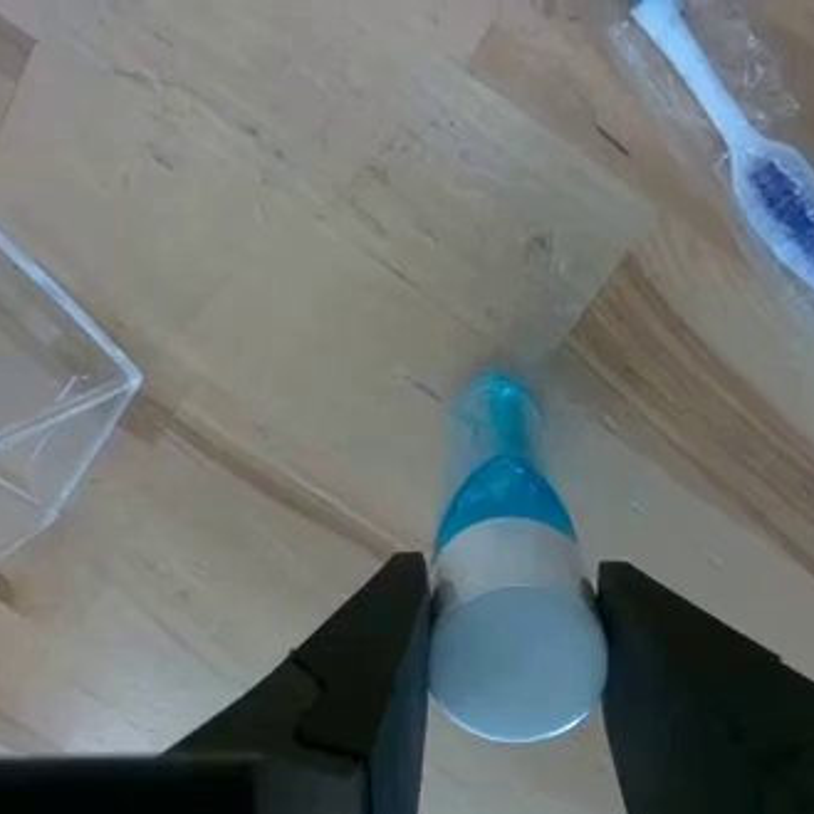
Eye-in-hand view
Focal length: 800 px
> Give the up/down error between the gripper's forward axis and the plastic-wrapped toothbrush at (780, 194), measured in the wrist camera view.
Aligning the fingers with the plastic-wrapped toothbrush at (780, 194), as seen in the wrist camera, takes a vertical move of 5.0 cm up.
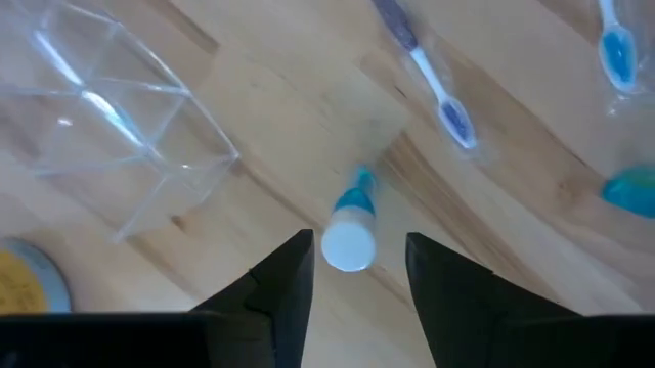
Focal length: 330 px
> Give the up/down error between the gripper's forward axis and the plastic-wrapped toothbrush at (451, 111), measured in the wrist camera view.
Aligning the fingers with the plastic-wrapped toothbrush at (451, 111), as seen in the wrist camera, takes a vertical move of 3.1 cm up.
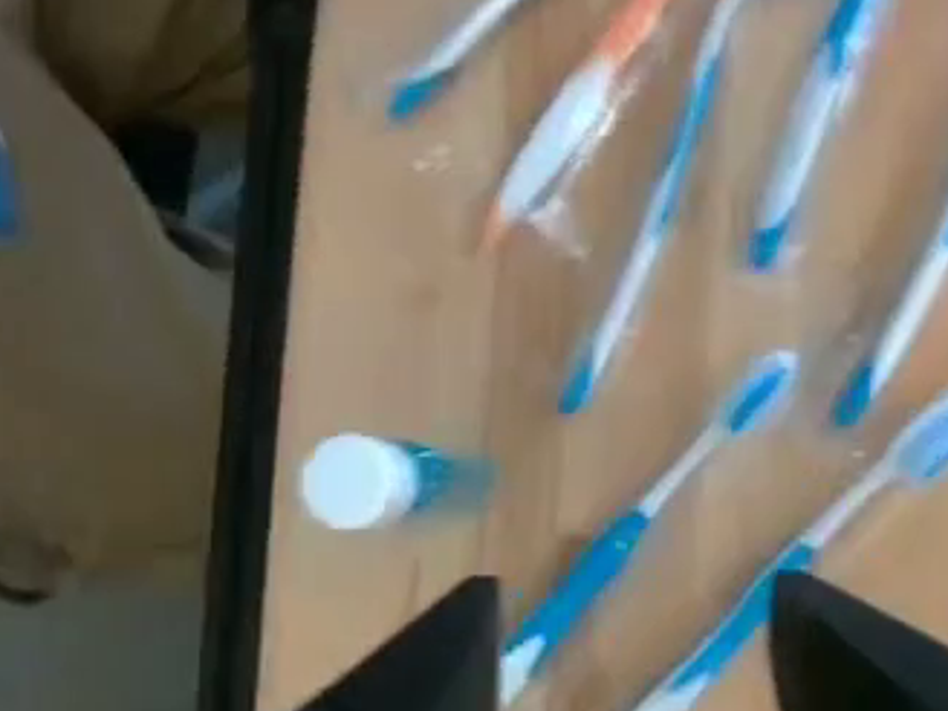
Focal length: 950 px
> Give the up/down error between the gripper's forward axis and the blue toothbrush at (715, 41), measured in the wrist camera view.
Aligning the fingers with the blue toothbrush at (715, 41), as seen in the wrist camera, takes a vertical move of 7.5 cm up.
